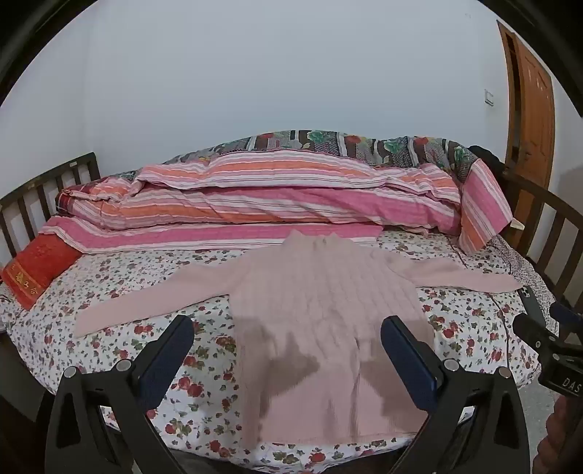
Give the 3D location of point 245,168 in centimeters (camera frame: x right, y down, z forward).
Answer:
(-12.0, -24.2, 59.8)

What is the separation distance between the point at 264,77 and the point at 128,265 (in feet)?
2.702

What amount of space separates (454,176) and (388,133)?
318 mm

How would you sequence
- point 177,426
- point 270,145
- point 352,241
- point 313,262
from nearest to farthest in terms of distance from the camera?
point 177,426 < point 313,262 < point 352,241 < point 270,145

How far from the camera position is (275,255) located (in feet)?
1.808

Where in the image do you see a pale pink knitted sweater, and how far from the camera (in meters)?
[321,310], 0.387 meters

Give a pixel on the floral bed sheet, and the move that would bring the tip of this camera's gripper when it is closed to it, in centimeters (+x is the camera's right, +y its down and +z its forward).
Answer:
(120,281), offset (-41.9, 3.4, 31.6)

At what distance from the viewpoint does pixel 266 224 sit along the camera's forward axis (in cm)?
66.0

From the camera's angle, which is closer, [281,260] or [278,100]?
[281,260]

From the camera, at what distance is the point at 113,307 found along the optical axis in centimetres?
36.5

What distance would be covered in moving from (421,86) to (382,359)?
3.559 feet

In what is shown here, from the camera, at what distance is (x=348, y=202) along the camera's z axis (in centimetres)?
60.4

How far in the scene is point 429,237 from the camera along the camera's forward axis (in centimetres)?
65.4

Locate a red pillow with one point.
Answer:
[36,270]

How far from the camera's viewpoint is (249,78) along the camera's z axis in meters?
0.681

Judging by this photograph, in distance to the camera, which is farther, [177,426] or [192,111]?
[192,111]

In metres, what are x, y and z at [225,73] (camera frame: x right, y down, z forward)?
(-0.254, -0.731, 0.666)

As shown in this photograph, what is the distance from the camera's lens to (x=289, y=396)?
10.22 inches

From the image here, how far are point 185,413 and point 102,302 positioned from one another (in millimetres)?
336

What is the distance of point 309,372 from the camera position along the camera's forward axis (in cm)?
28.2
